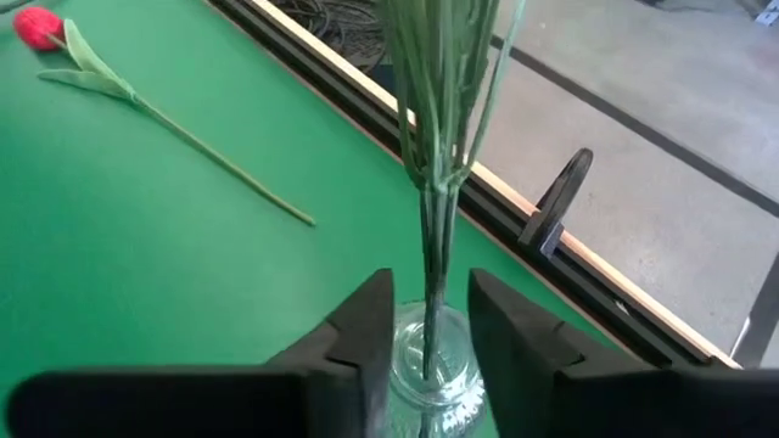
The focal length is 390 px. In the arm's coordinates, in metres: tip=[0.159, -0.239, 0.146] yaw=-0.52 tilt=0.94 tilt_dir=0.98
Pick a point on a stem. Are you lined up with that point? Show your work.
Stem: at (155, 113)
Where the gripper would land if lowered straight down: (388, 388)
Gap right in the image ~ -0.192 m
Gap up in the image ~ 0.198 m
Image right, in the arm's axes = (cos(yaw), sin(yaw)) = (cos(-0.52), sin(-0.52)) = (0.868, -0.497)
Image up, in the arm's axes = (-sin(yaw), cos(yaw)) = (0.497, 0.868)
Move = gap right * image right + gap up * image up = -0.192 * (0.868, -0.497) + 0.198 * (0.497, 0.868) = (-0.068, 0.267) m
New position = tip + move = (0.159, -0.239) + (-0.068, 0.267) = (0.091, 0.028) m
Distance to move = sqrt((-0.068)**2 + 0.267**2) = 0.276 m
Lined up (within 0.02 m)? 0.276 >= 0.02, so no
